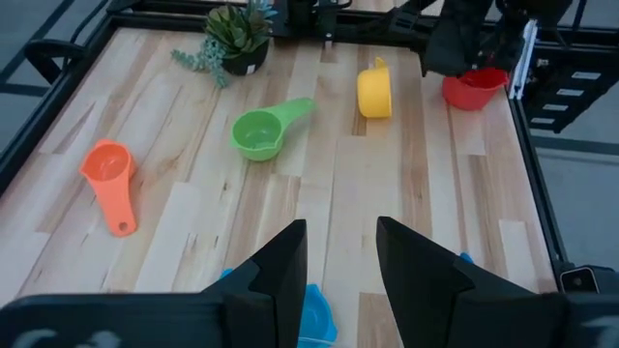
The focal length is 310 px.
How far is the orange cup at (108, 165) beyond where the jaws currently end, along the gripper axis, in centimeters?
About 31.1 cm.
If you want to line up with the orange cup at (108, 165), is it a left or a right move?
From what I can see, left.
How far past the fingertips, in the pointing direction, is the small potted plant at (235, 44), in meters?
Roughly 0.412 m ahead of the tips.
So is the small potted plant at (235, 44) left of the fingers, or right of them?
For the small potted plant at (235, 44), it's left.
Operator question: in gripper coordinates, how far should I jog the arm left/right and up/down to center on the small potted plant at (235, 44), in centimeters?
Go 12.8 cm left and 8.3 cm up.
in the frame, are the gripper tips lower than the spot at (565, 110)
Yes.
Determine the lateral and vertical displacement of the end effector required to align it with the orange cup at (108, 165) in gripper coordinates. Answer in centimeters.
Shift 29.3 cm left and 7.6 cm down.
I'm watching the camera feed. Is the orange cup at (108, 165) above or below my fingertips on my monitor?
The orange cup at (108, 165) appears above the fingertips in the camera image.
